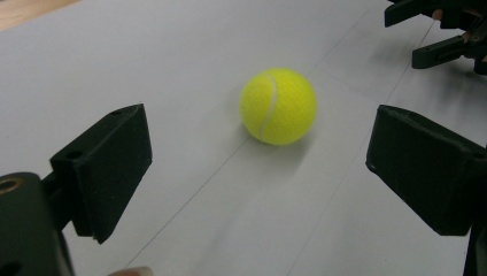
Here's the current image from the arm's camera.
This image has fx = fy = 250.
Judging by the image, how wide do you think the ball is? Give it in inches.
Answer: 2.5 in
